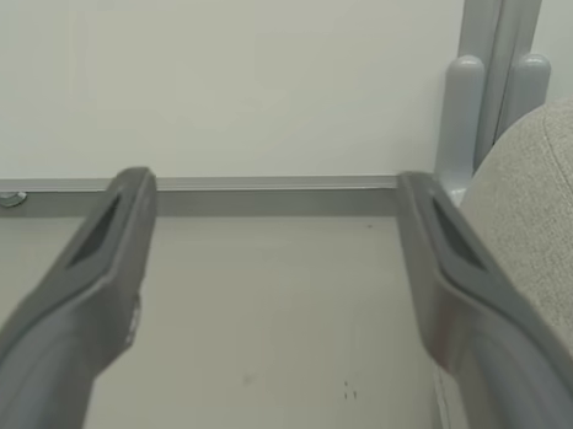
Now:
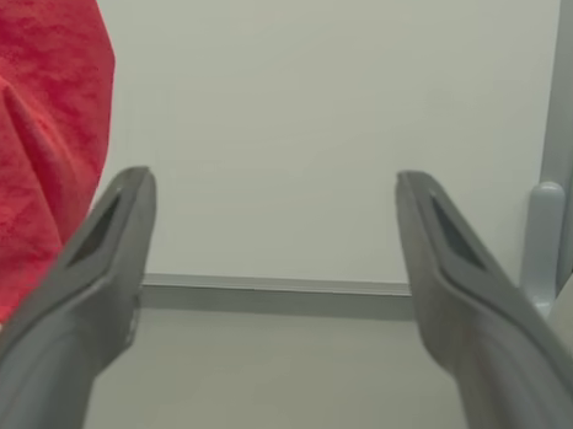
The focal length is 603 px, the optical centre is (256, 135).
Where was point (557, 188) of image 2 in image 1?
[477, 63]
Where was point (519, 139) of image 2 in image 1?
[436, 6]
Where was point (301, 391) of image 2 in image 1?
[201, 296]
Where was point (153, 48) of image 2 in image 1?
out of view
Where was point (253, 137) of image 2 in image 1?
[131, 14]
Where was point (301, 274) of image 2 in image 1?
[200, 171]
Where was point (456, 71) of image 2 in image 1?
out of view
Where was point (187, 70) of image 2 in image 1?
out of view
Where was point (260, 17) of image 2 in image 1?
out of view
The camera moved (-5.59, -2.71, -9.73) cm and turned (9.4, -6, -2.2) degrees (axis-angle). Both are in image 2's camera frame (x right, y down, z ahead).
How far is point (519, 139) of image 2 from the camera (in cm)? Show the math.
Same point in image 1: (436, 6)
Lens distortion: small
Corrected for the turn = (436, 6) rotated by (-9.4, 6, 2.2) degrees = (506, 112)
Parallax in y = 112 - 139 = -27 px
Pixels from centre = 112 - 135 = -23 px
Depth = (focal length · move down - pixels from centre · move ahead) / parallax = (603 · (-2.71) - (-23) · (-9.73)) / (-27) = (-1634.13 - 223.79) / (-27) = -1857.92 / (-27) = 68.8 cm
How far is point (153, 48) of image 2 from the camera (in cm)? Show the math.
Same point in image 1: out of view, so can't triangulate
Depth by eye ≈ 70.9 cm
